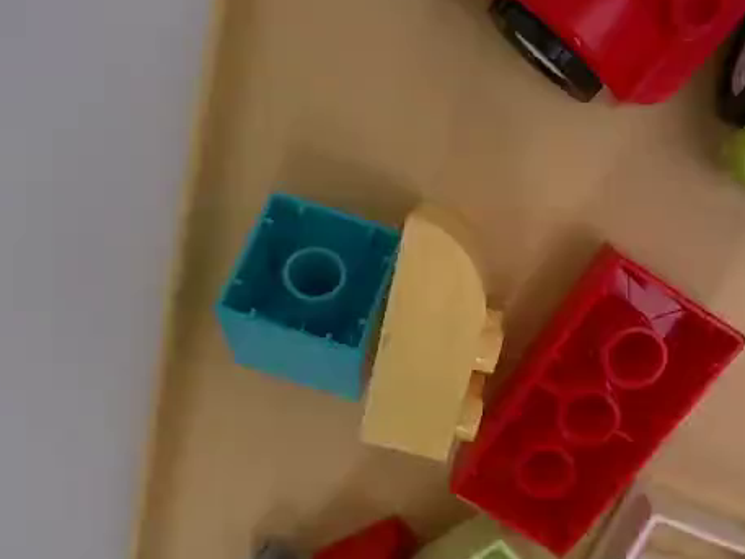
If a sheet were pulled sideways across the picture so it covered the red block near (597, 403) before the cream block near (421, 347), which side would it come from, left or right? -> right
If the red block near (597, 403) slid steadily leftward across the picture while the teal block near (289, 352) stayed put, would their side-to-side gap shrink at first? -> yes
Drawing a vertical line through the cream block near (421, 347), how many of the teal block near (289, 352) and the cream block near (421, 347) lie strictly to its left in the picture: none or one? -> one
